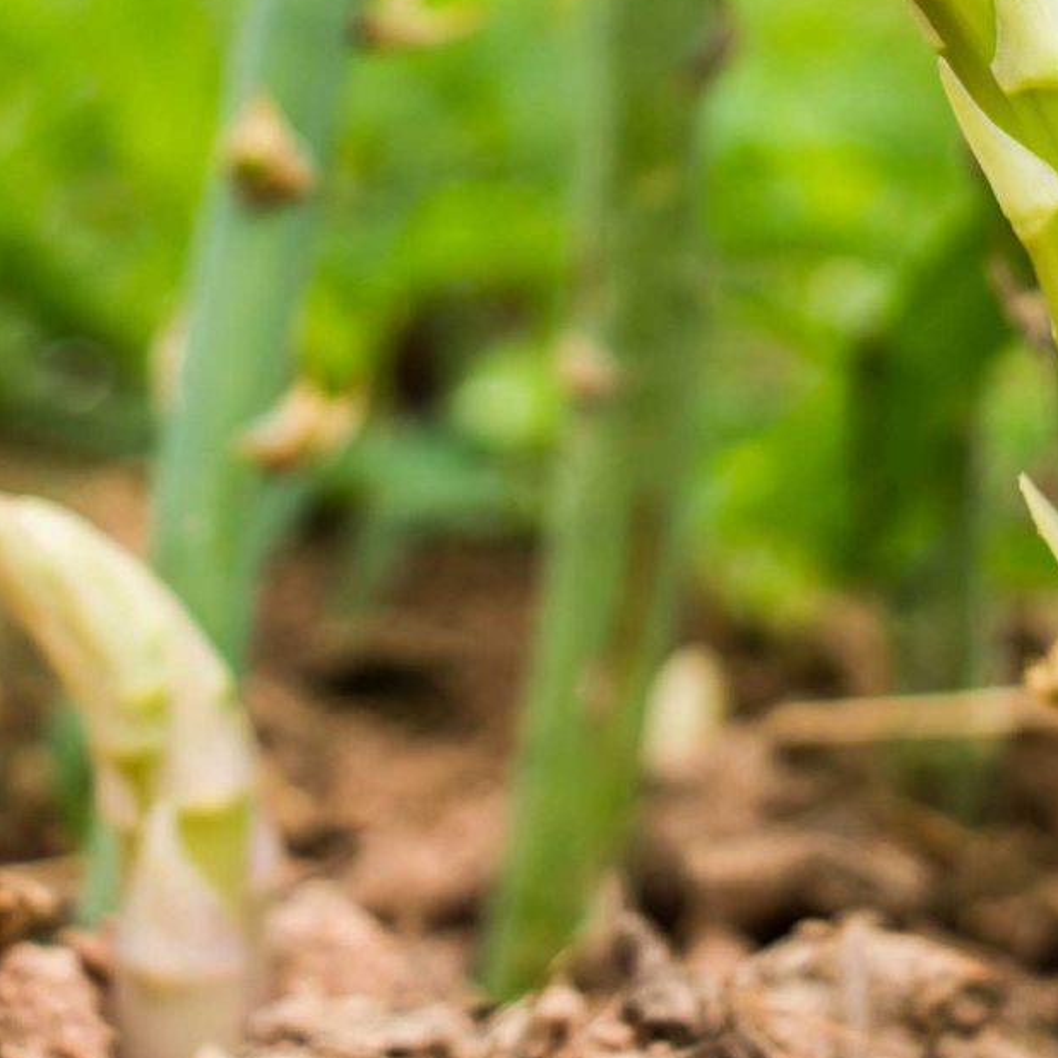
Depth estimate for the asparagus spear at 148,776, please. In inches, please. Format: JSON
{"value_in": 9.1}

Tell me how wide the asparagus spear at 148,776 is. In inches, please. Format: JSON
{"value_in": 0.5}

